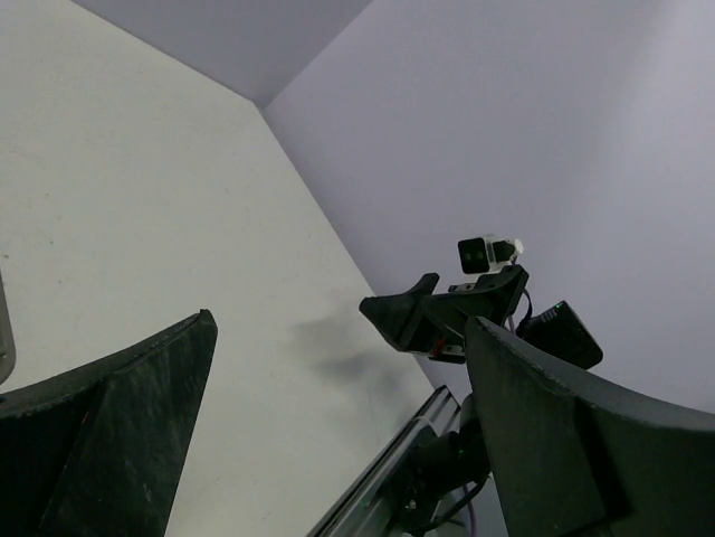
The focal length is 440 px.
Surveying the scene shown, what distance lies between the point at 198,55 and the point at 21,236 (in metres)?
0.570

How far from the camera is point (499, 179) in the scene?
0.782 metres

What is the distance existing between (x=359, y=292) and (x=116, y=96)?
18.02 inches

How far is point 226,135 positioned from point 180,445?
26.33 inches

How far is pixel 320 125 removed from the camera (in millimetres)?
923

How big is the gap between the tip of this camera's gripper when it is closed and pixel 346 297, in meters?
0.571

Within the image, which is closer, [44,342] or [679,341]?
[44,342]

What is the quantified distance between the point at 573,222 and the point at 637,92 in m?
0.225

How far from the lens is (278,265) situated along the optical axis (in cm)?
59.5

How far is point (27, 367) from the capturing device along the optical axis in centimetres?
26.5

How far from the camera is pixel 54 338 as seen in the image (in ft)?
0.947

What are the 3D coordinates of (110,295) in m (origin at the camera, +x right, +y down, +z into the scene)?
(-0.195, 0.019, 0.344)

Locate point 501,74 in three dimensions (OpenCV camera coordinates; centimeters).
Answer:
(26.0, -35.2, 77.8)

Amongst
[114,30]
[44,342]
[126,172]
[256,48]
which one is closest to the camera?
[44,342]

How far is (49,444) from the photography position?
71 millimetres

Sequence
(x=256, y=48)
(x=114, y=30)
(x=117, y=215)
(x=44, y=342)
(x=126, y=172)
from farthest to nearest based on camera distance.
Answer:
(x=256, y=48), (x=114, y=30), (x=126, y=172), (x=117, y=215), (x=44, y=342)

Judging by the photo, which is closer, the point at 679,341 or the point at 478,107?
the point at 679,341

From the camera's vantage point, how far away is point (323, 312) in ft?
2.025

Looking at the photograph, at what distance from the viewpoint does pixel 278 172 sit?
2.631 feet

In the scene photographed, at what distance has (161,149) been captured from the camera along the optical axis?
1.744 ft

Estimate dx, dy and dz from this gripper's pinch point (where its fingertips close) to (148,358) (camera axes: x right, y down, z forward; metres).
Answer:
(-0.044, 0.003, -0.046)

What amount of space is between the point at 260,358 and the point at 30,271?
0.214m

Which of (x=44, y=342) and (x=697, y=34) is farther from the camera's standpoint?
(x=697, y=34)

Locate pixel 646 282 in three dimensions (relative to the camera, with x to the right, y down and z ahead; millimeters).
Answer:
(468, 18, 697)

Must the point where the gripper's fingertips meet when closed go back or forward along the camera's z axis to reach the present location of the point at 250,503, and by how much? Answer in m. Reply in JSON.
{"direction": "forward", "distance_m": 0.187}

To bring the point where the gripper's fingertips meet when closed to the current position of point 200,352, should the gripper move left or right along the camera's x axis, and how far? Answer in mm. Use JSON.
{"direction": "left", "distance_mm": 43}

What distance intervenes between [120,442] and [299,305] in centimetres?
48.4
